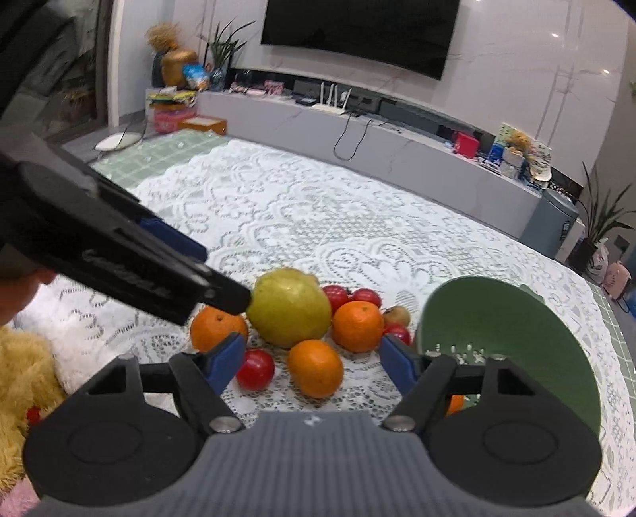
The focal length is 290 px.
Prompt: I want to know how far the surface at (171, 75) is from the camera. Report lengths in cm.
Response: 178.4

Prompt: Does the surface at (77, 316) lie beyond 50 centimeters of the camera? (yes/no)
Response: No.

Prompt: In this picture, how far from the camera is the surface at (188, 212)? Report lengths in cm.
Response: 38.2

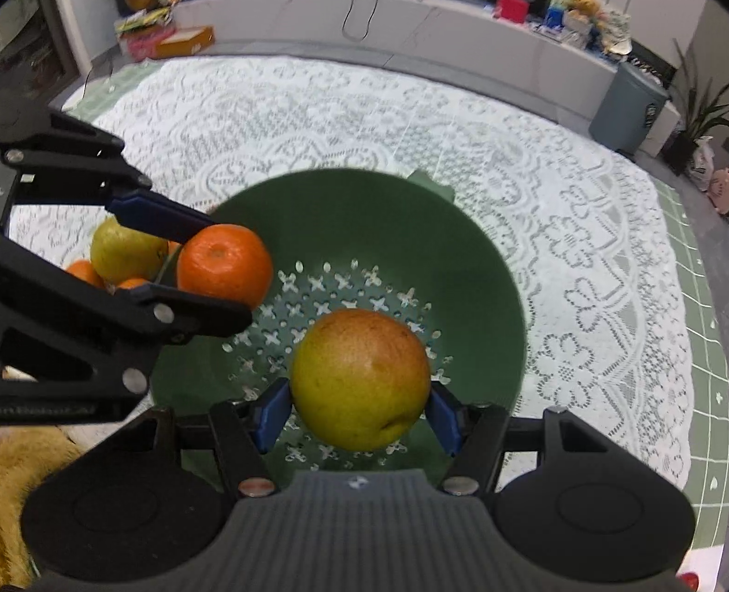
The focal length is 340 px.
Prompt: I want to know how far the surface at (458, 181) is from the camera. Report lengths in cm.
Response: 32.7

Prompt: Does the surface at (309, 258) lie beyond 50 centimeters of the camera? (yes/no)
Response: No.

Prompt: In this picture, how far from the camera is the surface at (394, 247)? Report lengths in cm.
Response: 24.1

